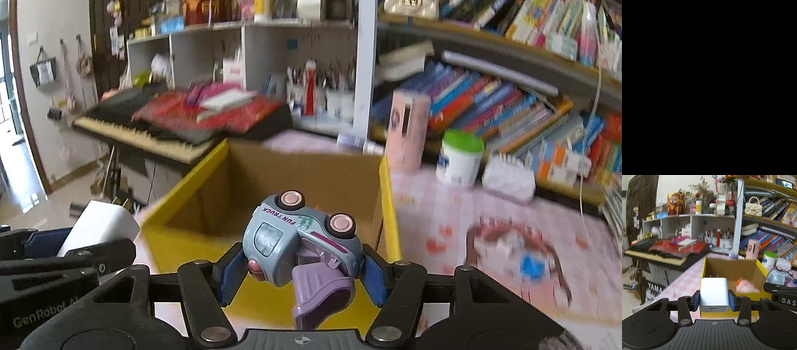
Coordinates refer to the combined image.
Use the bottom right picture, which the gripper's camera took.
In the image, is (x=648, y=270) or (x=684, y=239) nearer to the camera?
(x=684, y=239)

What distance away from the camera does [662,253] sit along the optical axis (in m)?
0.662

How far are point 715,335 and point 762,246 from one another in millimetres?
829

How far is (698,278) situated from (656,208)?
1.053 metres

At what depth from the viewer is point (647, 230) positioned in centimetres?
116.5

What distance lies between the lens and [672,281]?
4.144ft

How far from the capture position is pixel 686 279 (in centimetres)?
48.2

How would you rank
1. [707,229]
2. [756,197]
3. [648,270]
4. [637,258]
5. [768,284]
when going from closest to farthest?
[768,284], [756,197], [637,258], [707,229], [648,270]

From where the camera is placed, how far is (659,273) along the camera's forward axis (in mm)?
1275

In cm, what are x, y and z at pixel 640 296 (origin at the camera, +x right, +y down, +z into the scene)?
(-100.1, 46.0, 114.0)

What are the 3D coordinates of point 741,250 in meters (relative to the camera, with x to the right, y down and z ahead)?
(0.261, -0.101, 0.793)

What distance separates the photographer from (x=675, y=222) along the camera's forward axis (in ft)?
3.861

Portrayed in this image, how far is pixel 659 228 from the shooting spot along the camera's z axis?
3.621ft

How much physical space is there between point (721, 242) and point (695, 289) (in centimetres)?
64.3

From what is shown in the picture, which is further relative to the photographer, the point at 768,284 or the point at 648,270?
the point at 648,270

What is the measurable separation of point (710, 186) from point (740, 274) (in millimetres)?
875

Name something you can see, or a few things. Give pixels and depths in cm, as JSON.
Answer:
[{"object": "toy truck", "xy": [780, 278], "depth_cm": 15.2}, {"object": "yellow cardboard box", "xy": [762, 268], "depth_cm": 37.8}, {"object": "keyboard", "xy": [661, 255], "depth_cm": 66.4}, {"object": "white USB charger", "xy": [714, 293], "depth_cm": 13.6}]

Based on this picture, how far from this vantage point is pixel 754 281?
1.474ft
